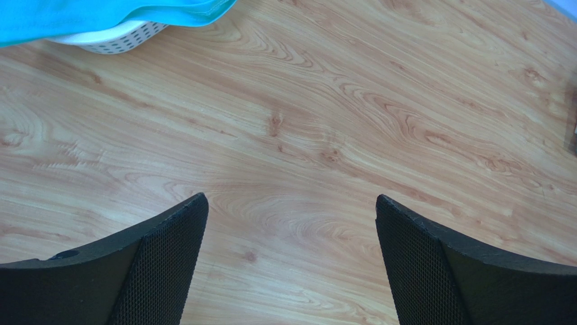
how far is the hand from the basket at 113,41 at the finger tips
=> about 0.25 metres
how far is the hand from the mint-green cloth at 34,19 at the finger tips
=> about 0.24 metres
